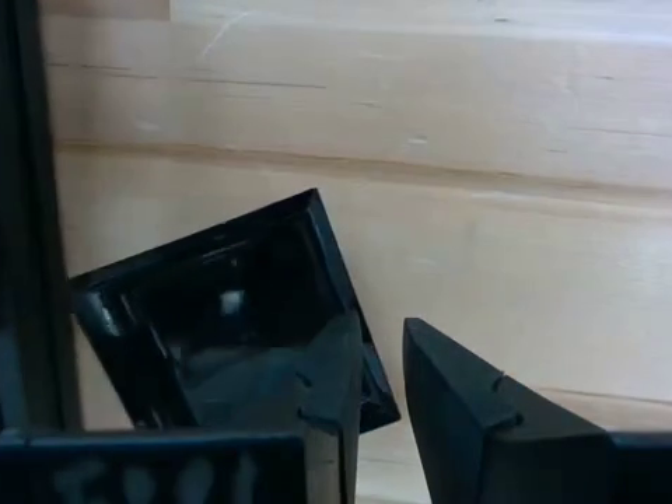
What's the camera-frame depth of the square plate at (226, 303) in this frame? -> 11.8 centimeters
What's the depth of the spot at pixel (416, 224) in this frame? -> 11.6 centimeters
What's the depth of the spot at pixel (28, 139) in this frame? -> 11.6 centimeters
